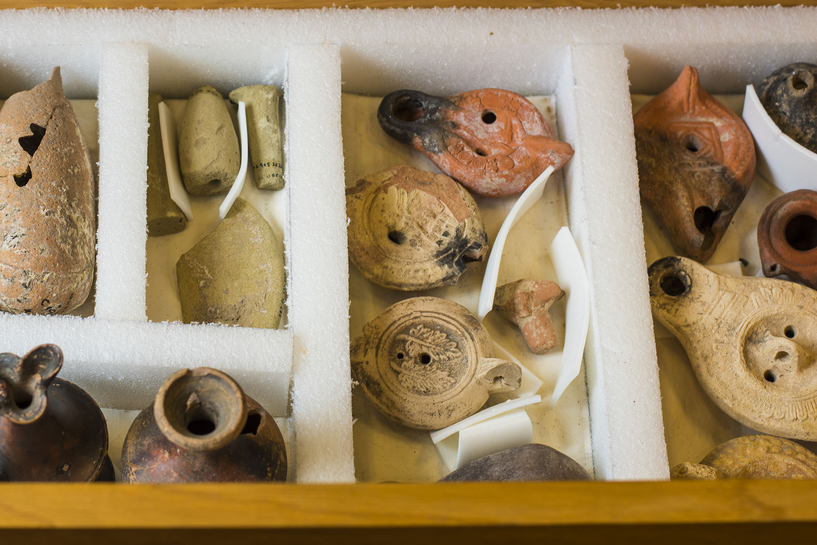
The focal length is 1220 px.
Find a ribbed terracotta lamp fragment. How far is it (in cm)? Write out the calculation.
Pixel: (693, 163)
Endpoints: (684, 67), (705, 259)
Apparent size = √((705 − 684)² + (259 − 67)²) = 193 px
Actual size ≈ 11.1 cm
Depth = focal length × actual size ÷ apparent size = 1220 × 11.1 ÷ 193 = 70.2 cm
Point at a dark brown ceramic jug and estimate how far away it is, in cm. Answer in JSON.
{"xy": [30, 424], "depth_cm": 54.3}
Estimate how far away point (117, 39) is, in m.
0.67
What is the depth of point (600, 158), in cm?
67.0
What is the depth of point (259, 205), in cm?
69.4
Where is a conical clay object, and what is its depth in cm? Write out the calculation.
Pixel: (33, 207)
Endpoints: (31, 312), (54, 69)
Apparent size = √((54 − 31)² + (312 − 69)²) = 244 px
Actual size ≈ 12.5 cm
Depth = focal length × actual size ÷ apparent size = 1220 × 12.5 ÷ 244 = 62.5 cm
